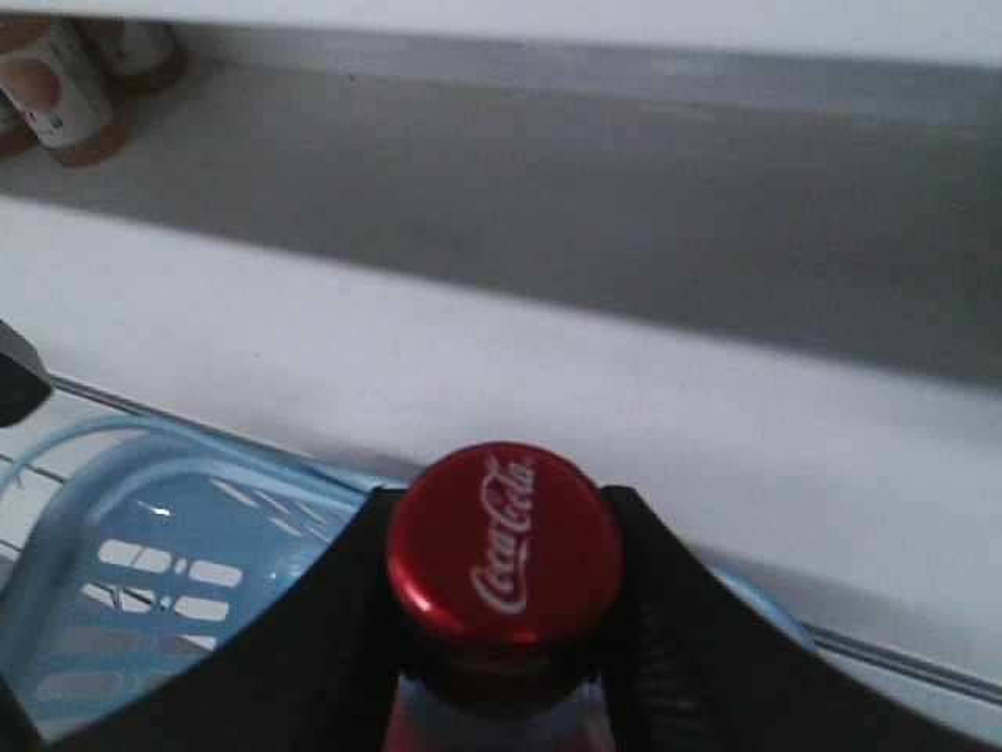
Query: The basket at (173, 539) or the cap: which one is nearer the camera?
Result: The cap.
Query: In this image, is the cap narrower than 1 centimeter?
Result: Nope.
